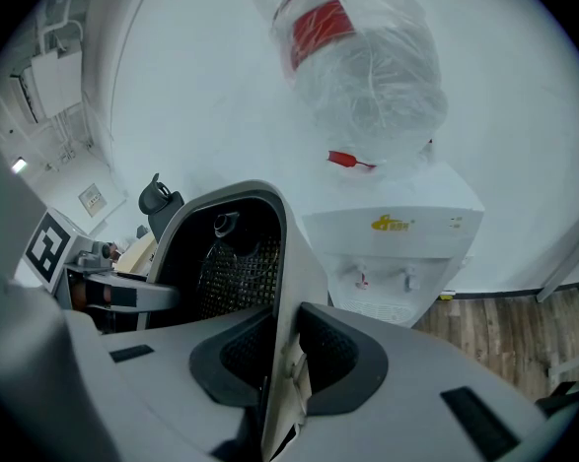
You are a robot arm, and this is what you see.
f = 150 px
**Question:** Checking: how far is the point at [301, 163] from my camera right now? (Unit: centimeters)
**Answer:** 47.0 cm.

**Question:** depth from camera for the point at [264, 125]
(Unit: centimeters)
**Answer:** 43.4 cm.

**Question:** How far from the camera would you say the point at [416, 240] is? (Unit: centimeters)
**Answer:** 18.7 cm.

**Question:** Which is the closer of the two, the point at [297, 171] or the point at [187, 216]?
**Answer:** The point at [187, 216].

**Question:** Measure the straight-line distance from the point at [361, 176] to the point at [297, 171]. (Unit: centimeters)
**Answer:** 29.7 cm.

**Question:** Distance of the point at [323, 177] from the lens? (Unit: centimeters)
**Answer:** 47.1 cm.

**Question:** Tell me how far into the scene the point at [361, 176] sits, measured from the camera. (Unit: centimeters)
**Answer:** 24.2 cm.

